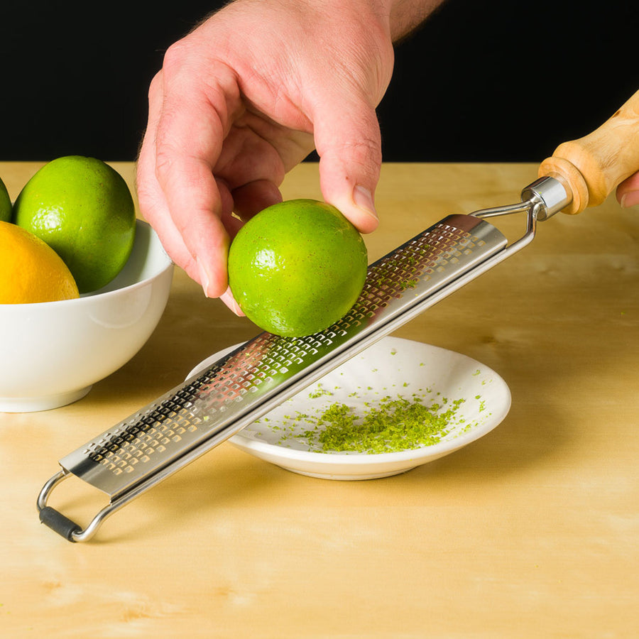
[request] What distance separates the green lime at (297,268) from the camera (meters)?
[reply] Approx. 0.523 meters.
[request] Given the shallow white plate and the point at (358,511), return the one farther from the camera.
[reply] The shallow white plate.
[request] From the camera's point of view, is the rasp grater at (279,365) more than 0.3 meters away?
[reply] Yes.
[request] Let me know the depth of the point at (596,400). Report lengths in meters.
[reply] Approx. 0.615 meters.
